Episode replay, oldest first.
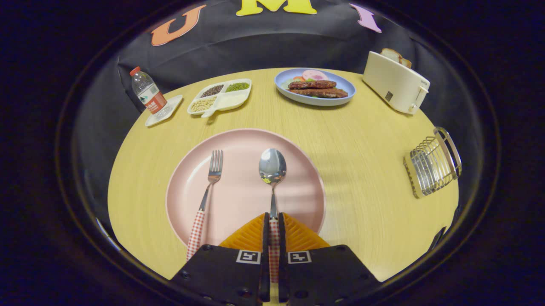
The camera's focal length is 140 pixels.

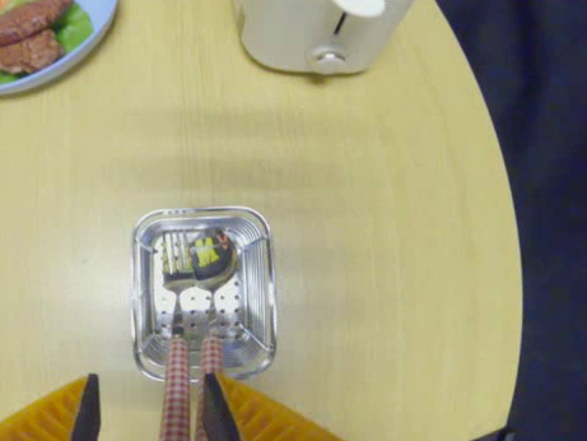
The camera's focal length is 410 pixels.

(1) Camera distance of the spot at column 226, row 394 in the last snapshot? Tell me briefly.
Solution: 12.9 cm or so.
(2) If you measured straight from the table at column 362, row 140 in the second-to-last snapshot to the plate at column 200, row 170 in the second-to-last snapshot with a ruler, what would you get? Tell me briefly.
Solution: Best guess: 28.5 cm.
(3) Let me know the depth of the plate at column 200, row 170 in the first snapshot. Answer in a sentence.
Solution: The camera is 18.6 cm from the plate at column 200, row 170 in the first snapshot.
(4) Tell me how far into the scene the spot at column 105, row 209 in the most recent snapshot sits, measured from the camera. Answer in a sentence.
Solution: It's roughly 29.9 cm from the lens.
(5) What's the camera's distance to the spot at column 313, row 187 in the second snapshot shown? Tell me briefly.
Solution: Roughly 34.2 cm from the viewpoint.
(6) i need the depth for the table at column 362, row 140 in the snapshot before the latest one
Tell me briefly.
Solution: Close to 22.0 cm.
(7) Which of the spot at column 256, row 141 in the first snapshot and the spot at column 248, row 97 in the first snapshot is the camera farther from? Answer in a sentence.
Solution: That would be the spot at column 248, row 97 in the first snapshot.
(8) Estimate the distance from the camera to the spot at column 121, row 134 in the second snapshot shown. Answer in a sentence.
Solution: That's 31.4 cm.
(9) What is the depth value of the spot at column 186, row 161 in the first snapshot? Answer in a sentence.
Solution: I'd say 17.5 cm.
